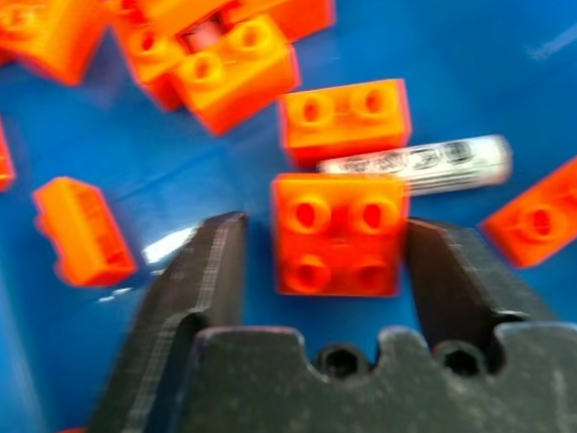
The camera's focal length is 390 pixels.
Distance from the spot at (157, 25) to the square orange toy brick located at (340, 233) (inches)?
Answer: Approximately 2.8 in.
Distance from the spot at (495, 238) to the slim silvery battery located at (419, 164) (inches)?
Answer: Approximately 1.1 in.
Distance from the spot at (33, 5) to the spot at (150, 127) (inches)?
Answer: Approximately 1.9 in.
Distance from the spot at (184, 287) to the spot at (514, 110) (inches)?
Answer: Approximately 3.9 in.
